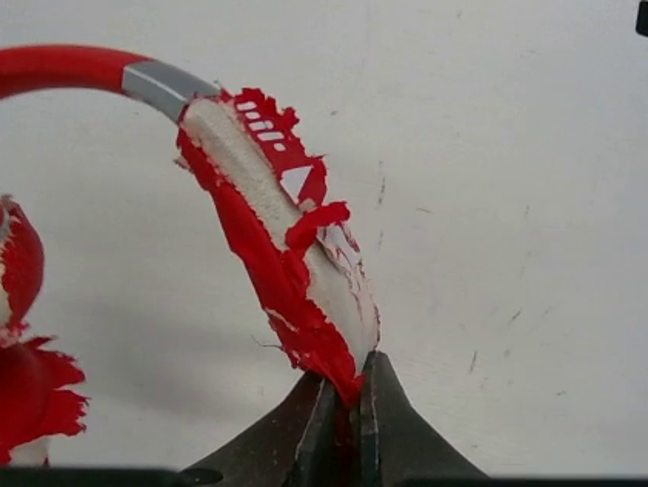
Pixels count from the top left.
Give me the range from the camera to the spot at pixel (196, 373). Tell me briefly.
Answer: The depth is 39.0 cm.
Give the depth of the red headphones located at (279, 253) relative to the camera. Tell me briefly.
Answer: Depth: 12.0 cm.
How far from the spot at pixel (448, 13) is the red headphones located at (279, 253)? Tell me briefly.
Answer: They're about 41.2 cm apart.
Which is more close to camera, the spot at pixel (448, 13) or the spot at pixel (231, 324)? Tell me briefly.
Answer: The nearer one is the spot at pixel (231, 324).
